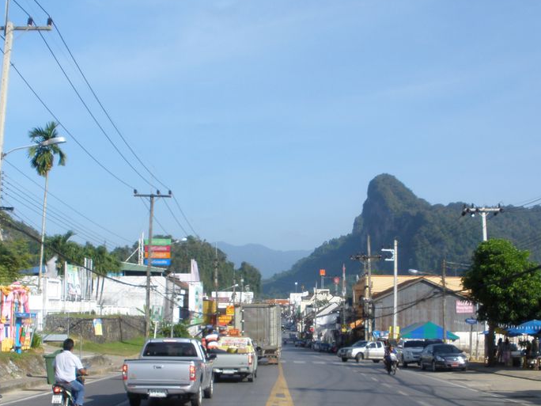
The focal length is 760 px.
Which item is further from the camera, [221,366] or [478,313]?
[478,313]

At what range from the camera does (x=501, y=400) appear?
23.6 m

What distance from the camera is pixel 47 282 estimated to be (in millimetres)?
56553

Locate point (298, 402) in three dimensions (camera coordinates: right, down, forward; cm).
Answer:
(80, 567, 2131)

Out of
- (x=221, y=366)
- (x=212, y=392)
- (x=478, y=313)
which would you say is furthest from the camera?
(x=478, y=313)

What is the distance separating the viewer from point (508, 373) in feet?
128

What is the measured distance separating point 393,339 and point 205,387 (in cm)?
5283

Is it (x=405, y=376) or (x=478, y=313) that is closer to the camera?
(x=405, y=376)

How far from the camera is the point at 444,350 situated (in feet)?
140

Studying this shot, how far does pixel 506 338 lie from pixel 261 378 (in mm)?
21499

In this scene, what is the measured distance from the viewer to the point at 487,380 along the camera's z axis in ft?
113

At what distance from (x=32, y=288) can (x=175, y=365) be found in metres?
33.5

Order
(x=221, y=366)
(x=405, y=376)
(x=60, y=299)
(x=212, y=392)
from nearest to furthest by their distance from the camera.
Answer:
(x=212, y=392) → (x=221, y=366) → (x=405, y=376) → (x=60, y=299)

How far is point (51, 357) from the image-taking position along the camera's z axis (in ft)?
79.7

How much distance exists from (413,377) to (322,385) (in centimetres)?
995

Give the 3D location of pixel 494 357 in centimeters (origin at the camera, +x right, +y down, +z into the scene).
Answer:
(1428, 982, 4719)

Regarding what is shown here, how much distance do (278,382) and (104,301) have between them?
175ft

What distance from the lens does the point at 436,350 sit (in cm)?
4298

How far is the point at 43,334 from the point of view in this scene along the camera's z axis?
48764 mm

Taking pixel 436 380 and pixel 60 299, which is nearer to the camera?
pixel 436 380

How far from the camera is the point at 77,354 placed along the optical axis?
41942 millimetres

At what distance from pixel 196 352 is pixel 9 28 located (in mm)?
13988

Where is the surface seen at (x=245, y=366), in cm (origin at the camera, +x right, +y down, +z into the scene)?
(-97, 633, 2925)
